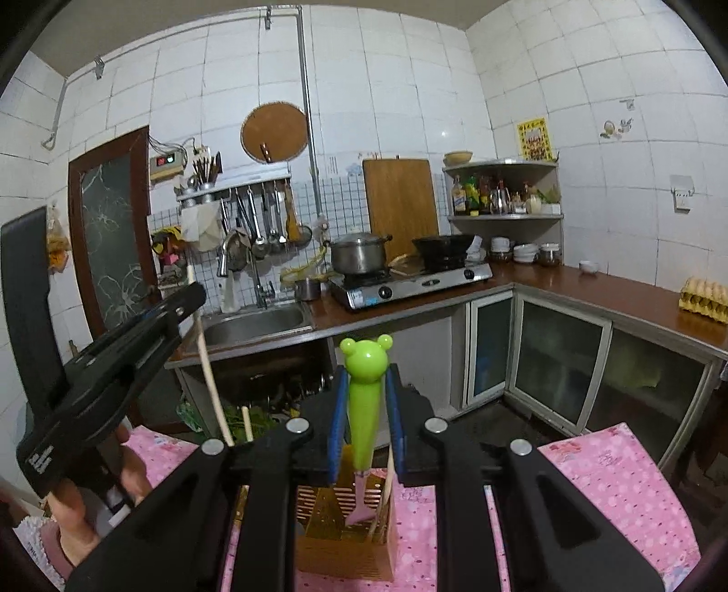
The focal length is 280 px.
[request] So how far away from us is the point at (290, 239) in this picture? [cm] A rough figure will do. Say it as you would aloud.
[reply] one hundred thirty-two centimetres
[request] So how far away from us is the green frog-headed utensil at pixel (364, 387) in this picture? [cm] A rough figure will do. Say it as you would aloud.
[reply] twelve centimetres
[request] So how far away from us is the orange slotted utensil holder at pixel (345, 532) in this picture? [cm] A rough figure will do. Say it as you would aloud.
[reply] twenty-six centimetres
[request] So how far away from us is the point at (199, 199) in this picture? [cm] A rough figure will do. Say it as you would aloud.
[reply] one hundred thirteen centimetres
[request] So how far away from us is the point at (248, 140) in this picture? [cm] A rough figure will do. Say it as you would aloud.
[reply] one hundred twenty centimetres
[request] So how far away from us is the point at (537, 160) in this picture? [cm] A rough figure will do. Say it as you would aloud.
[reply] one hundred twenty-four centimetres
